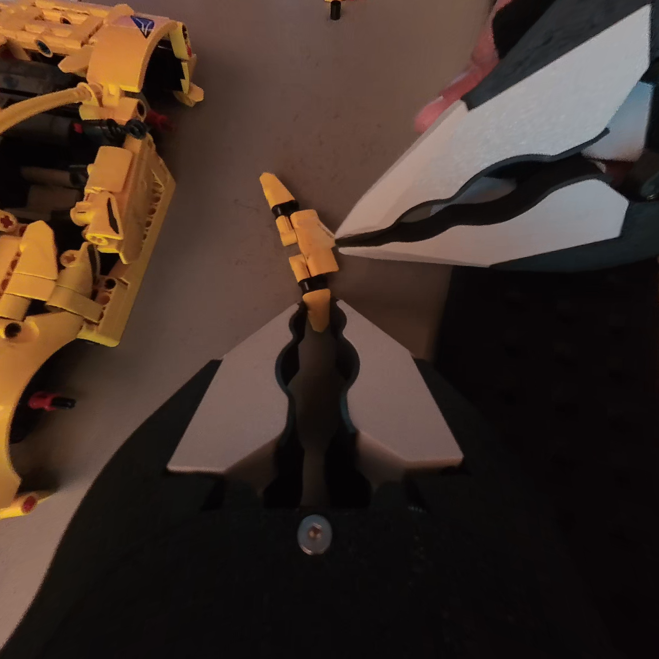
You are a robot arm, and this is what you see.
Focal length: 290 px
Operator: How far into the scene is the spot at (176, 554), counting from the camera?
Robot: The scene depth at the spot at (176, 554) is 4.6 centimetres.
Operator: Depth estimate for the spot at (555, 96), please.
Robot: From where the picture was taken, the spot at (555, 96) is about 8.4 centimetres away.
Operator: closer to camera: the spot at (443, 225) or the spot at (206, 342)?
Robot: The nearer to the camera, of the spot at (443, 225) and the spot at (206, 342), is the spot at (443, 225).
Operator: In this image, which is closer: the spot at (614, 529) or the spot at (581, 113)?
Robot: Weighing the spot at (614, 529) against the spot at (581, 113) for camera distance, the nearer is the spot at (581, 113).
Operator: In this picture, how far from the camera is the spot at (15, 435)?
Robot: The spot at (15, 435) sits 12.2 centimetres from the camera.
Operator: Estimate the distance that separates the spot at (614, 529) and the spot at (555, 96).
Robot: The distance of the spot at (614, 529) from the spot at (555, 96) is about 15.3 centimetres.
